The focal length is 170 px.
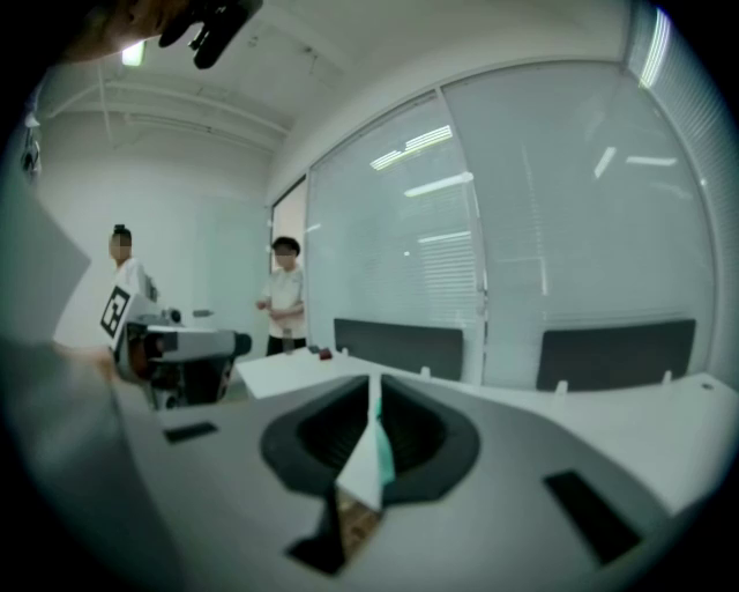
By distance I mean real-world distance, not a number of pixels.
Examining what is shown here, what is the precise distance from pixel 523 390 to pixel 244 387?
259.2cm

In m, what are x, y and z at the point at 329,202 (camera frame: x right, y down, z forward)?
(-0.338, -0.685, 1.244)

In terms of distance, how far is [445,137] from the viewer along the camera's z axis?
2.254ft

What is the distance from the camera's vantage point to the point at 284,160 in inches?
74.09

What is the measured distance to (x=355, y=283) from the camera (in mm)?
1078

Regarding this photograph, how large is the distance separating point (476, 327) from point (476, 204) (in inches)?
20.72

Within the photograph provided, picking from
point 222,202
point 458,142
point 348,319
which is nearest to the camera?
point 458,142

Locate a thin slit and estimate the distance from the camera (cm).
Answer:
(374, 387), 70.8 cm

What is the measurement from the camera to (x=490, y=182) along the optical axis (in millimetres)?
591

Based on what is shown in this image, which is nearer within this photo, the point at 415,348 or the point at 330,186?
the point at 415,348

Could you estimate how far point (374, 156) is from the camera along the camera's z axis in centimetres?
97.0

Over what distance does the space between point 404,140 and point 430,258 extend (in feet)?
2.45

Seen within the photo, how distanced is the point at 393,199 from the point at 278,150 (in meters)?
2.60

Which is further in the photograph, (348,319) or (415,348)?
(348,319)

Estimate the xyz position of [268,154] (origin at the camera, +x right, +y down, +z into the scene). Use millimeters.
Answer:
(-1703, -2225, 2139)

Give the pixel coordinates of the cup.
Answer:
(382, 450)

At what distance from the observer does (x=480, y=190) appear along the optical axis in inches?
24.43

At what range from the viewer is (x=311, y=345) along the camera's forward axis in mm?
1406

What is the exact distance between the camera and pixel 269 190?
212.5 cm
